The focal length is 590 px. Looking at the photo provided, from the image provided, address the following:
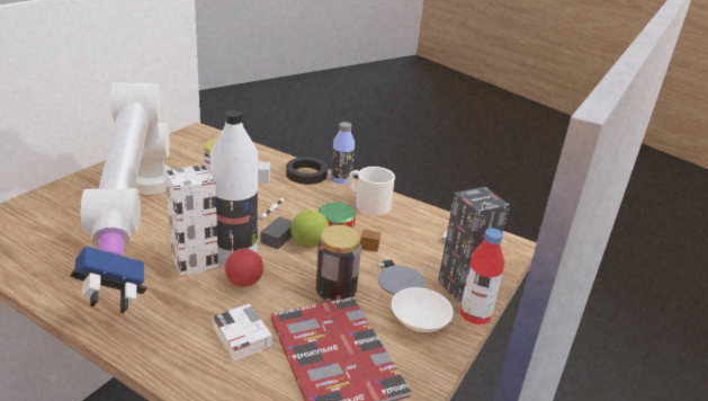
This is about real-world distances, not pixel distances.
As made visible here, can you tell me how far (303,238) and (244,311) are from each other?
239 millimetres

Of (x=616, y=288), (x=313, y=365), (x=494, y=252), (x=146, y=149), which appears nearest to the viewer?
(x=313, y=365)

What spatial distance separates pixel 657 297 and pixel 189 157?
192.5 centimetres

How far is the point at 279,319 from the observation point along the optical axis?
1.04 metres

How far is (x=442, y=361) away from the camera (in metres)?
1.00

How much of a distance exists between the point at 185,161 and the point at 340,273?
2.221 feet

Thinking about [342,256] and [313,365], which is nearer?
[313,365]

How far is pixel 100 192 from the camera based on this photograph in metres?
1.05

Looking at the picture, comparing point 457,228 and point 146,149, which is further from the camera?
point 146,149

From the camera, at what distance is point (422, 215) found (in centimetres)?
140.6

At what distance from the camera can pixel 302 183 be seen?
58.57 inches

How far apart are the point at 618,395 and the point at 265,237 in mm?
1370

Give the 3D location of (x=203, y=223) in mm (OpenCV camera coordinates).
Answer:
(-283, 43, 1098)

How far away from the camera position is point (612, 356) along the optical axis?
2103 millimetres

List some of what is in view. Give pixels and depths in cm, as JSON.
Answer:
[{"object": "jar", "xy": [338, 263], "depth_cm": 105.6}, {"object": "block", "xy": [276, 233], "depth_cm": 123.5}, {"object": "bottle", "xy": [483, 279], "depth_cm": 104.2}]

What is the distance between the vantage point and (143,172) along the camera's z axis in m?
1.37

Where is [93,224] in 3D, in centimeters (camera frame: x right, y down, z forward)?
(-45.5, 4.2, 101.9)

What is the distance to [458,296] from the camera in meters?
1.14
